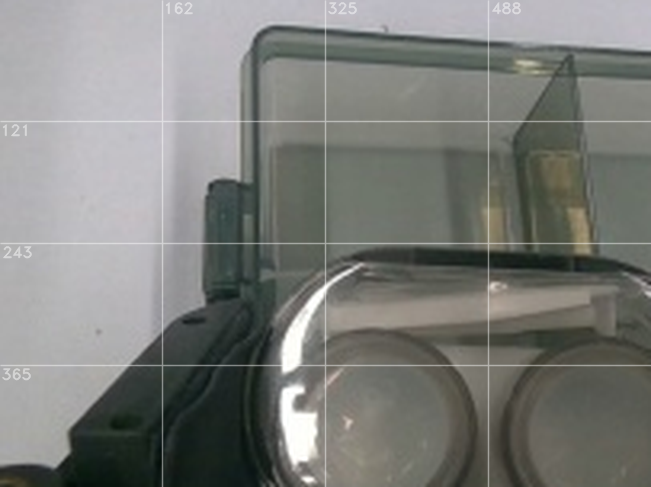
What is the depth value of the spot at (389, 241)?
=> roughly 16.8 cm
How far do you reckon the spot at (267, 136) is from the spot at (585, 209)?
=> roughly 6.2 cm
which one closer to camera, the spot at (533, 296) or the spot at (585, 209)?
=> the spot at (533, 296)
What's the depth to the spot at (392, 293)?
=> roughly 8.0 cm
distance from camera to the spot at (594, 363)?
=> roughly 7.2 cm
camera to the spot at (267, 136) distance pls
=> roughly 13.1 cm
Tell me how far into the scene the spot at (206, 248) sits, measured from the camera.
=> roughly 13.7 cm
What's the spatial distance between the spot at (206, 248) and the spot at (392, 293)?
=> roughly 6.4 cm
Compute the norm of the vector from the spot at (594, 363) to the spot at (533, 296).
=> roughly 1.0 cm
